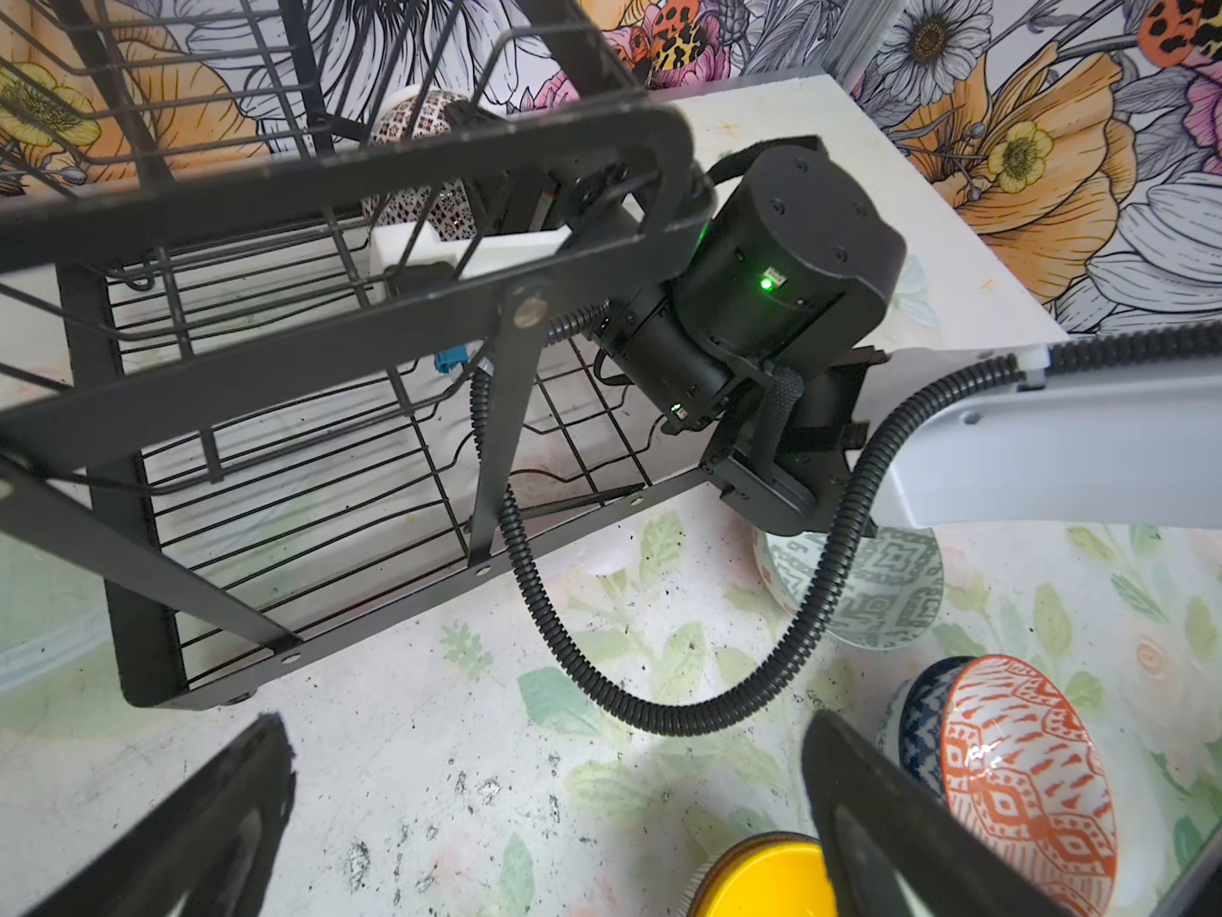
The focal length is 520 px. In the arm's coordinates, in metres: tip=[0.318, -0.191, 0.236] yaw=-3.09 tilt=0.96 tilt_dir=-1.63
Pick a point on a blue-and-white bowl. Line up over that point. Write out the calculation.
Blue-and-white bowl: at (908, 742)
Spot straight below the gripper: (481, 747)
Offset right in the image ≈ 0.220 m
Offset up in the image ≈ 0.000 m
Image right, in the arm's axes = (cos(yaw), sin(yaw)) = (cos(-3.09), sin(-3.09)) = (-0.999, -0.052)
Image up, in the arm's axes = (-sin(yaw), cos(yaw)) = (0.052, -0.999)
Move = offset right × image right + offset up × image up = 0.220 × (-0.999, -0.052) + 0.000 × (0.052, -0.999) = (-0.220, -0.011) m
Target = tip + move = (0.318, -0.191) + (-0.220, -0.011) = (0.098, -0.202) m
Distance to move = √((-0.220)² + (-0.011)²) = 0.220 m
Lined up before moving (within 0.02 m)? 0.220 ≥ 0.02, so no
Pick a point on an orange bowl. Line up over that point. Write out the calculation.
Orange bowl: at (1024, 782)
Spot straight below the gripper: (481, 747)
Offset right in the image ≈ 0.311 m
Offset up in the image ≈ -0.020 m
Image right, in the arm's axes = (cos(yaw), sin(yaw)) = (cos(-3.09), sin(-3.09)) = (-0.999, -0.052)
Image up, in the arm's axes = (-sin(yaw), cos(yaw)) = (0.052, -0.999)
Move = offset right × image right + offset up × image up = 0.311 × (-0.999, -0.052) + (-0.020) × (0.052, -0.999) = (-0.312, 0.004) m
Target = tip + move = (0.318, -0.191) + (-0.312, 0.004) = (0.006, -0.187) m
Distance to move = √((-0.312)² + 0.004²) = 0.312 m
Lined up before moving (within 0.02 m)? 0.312 ≥ 0.02, so no
